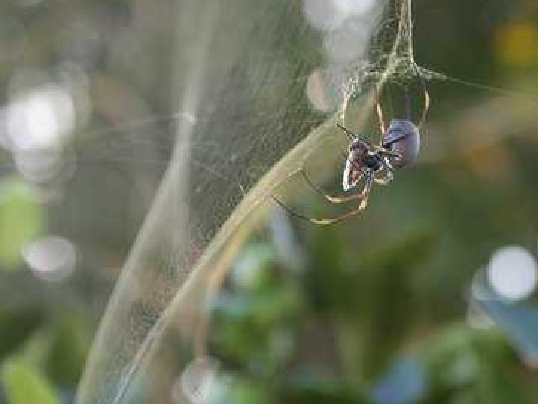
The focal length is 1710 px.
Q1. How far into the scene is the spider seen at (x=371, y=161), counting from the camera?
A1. I'd say 62cm.

